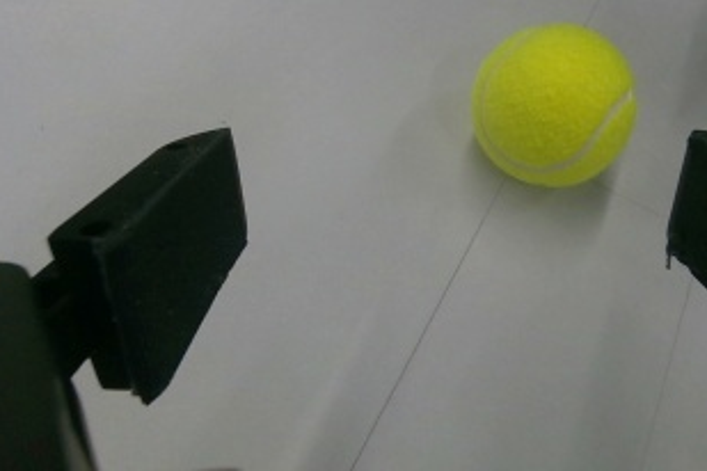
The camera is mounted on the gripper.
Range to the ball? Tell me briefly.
Roughly 17.7 cm from the viewpoint.

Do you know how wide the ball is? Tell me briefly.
Somewhere near 6.3 cm.

